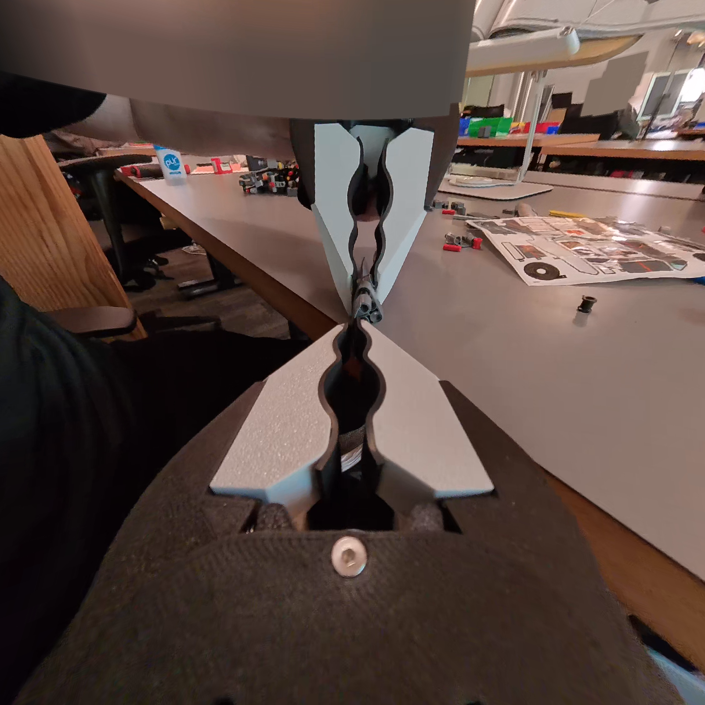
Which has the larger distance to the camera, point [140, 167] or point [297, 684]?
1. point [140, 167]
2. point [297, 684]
1. point [140, 167]
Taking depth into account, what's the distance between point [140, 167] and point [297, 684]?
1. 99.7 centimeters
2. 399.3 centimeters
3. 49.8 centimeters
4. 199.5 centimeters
1. 99.7 centimeters
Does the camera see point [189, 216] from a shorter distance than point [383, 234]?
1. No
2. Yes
1. No
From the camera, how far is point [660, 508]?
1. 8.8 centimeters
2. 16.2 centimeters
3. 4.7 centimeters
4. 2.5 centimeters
1. 8.8 centimeters
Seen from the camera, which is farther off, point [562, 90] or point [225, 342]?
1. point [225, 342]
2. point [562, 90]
2. point [562, 90]
